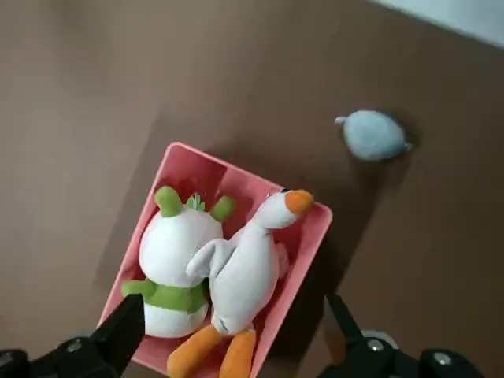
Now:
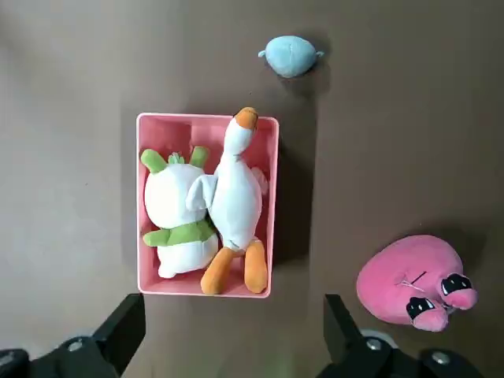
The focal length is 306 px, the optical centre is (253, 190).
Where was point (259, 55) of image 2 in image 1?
[336, 121]
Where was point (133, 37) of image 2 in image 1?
[202, 44]
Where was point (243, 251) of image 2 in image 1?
[231, 337]
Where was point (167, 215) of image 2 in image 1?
[160, 271]
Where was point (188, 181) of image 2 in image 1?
[200, 238]
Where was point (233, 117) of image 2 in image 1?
[281, 192]
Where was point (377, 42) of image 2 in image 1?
[477, 156]
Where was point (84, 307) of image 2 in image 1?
[31, 316]
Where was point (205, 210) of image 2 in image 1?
[205, 278]
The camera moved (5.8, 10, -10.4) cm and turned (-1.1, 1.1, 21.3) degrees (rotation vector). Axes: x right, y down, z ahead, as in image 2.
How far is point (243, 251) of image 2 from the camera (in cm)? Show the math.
Match in image 1: (231, 337)
Lens distortion: small
With the camera's turn undone = (231, 337) rotated by (1.1, -1.1, -21.3) degrees = (279, 329)
Shift in y = 329 - 251 = 78 px
Pixels from centre = 329 - 190 = 139 px
Depth = (focal length * move down - pixels from centre * move ahead) / shift = (306 * 10 - 139 * (-10.4)) / 78 = (3060 - (-1445.6)) / 78 = 4505.6 / 78 = 57.8 cm
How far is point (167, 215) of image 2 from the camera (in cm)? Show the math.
Match in image 1: (160, 271)
Lens distortion: small
With the camera's turn undone = (160, 271) rotated by (1.1, -1.1, -21.3) degrees = (189, 294)
Shift in y = 294 - 215 = 79 px
Pixels from centre = 294 - 190 = 104 px
Depth = (focal length * move down - pixels from centre * move ahead) / shift = (306 * 10 - 104 * (-10.4)) / 79 = (3060 - (-1081.6)) / 79 = 4141.6 / 79 = 52.4 cm
